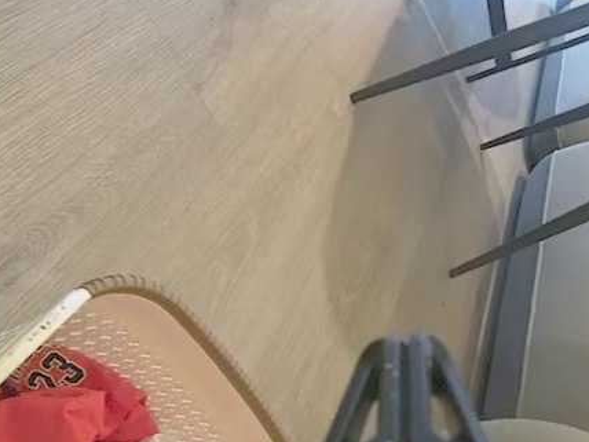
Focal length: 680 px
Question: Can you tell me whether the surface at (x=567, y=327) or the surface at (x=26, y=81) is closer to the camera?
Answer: surface at (x=26, y=81)

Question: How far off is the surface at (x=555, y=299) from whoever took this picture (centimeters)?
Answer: 127.9

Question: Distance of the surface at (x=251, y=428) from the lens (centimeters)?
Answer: 53.1

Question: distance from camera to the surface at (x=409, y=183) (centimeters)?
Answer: 119.8

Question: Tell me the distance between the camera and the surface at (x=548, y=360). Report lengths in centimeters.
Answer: 114.1

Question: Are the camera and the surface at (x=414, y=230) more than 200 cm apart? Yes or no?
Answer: no

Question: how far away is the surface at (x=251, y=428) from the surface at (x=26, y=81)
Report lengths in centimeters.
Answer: 35.4

